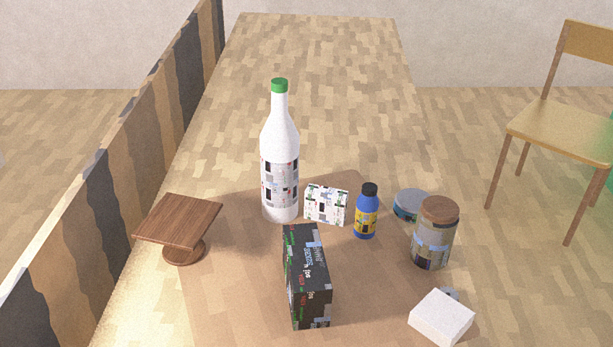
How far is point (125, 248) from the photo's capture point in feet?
3.686

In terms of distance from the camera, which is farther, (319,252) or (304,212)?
(304,212)

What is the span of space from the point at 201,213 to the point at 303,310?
269 millimetres

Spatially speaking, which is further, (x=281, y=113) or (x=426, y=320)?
(x=281, y=113)

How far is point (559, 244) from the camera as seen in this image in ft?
7.442

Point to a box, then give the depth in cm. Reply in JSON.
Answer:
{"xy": [325, 204], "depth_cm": 100.3}

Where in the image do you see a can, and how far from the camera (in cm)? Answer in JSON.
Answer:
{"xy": [408, 204], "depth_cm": 103.5}

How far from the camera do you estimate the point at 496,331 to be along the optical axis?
187.7 cm

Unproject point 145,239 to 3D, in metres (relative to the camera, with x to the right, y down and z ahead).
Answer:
(-0.278, 0.114, 0.865)

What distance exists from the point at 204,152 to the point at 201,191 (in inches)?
6.27

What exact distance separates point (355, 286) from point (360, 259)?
6.8 cm

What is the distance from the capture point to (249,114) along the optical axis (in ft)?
4.561

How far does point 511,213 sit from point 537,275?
399mm

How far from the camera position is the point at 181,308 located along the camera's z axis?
0.848m

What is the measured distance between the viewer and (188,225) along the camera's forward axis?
892 millimetres

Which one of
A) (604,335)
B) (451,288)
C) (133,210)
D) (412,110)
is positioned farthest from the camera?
(604,335)

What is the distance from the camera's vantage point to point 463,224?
2.362 m

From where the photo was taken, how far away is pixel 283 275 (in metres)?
0.912

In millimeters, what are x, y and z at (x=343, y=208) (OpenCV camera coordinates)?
(74, 70, 995)
